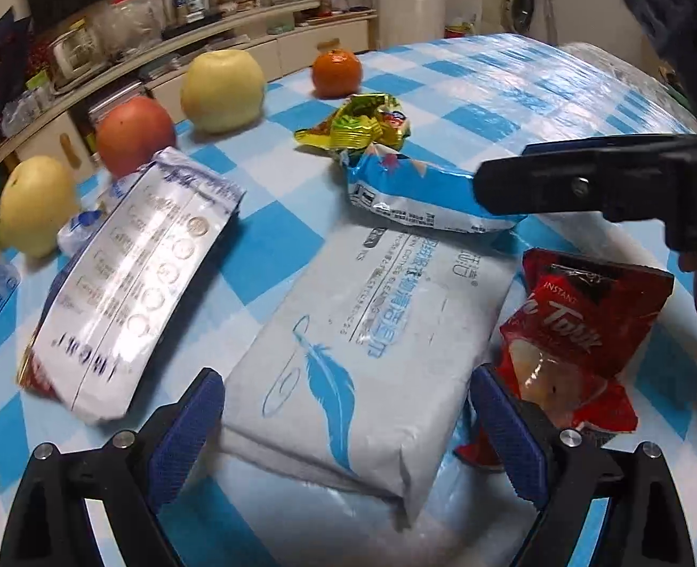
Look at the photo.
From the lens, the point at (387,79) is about 12 in away.
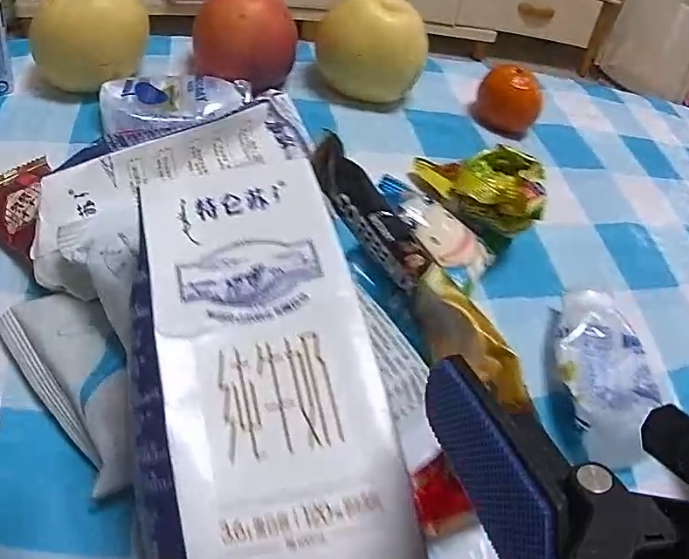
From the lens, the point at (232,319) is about 5 in away.
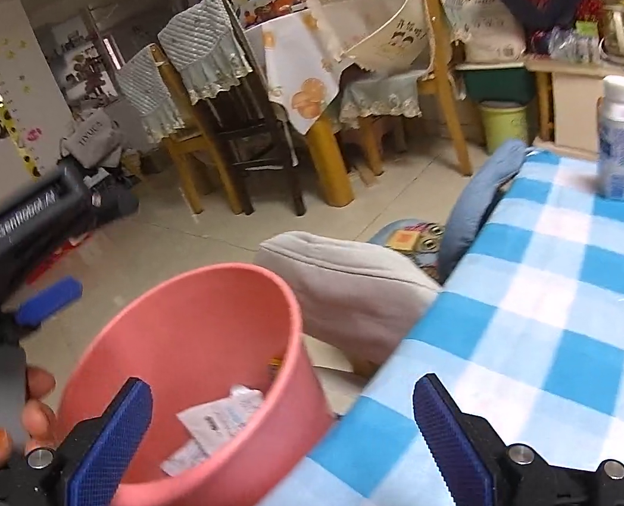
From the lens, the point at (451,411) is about 4 in away.
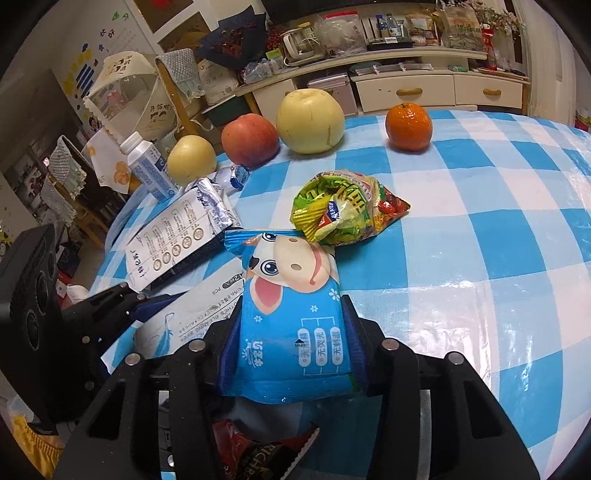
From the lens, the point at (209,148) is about 12 in away.
